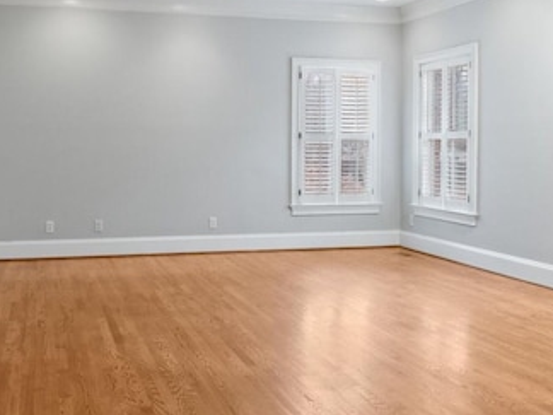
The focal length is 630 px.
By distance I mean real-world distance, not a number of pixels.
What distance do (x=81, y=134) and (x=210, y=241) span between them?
6.10ft

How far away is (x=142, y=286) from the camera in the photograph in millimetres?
5399

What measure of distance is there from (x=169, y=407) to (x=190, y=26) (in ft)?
16.5

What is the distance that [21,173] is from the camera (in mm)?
6403

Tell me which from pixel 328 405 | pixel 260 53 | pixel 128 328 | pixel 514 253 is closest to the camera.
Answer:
pixel 328 405

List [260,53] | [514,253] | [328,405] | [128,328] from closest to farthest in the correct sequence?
[328,405], [128,328], [514,253], [260,53]

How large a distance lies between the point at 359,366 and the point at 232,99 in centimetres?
429

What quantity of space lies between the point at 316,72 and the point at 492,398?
197 inches

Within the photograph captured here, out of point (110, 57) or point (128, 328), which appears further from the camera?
point (110, 57)

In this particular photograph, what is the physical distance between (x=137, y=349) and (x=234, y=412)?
1063 mm

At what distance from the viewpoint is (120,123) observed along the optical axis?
6.73m

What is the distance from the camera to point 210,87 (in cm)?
706

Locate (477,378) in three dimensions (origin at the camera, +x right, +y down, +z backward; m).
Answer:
(1.00, 0.86, -3.39)

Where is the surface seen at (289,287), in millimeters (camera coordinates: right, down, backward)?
(95, 674, -5442)

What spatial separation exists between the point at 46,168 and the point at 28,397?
4.04m

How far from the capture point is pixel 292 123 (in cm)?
737

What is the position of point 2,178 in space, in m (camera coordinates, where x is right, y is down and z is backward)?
(-2.85, -0.30, -6.34)

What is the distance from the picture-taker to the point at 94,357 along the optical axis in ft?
11.5

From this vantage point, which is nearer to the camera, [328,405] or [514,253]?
[328,405]

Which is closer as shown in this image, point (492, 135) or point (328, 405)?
point (328, 405)

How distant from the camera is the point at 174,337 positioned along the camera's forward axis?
3.93 metres

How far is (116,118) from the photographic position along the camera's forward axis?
6.71m

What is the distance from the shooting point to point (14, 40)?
6.29 meters
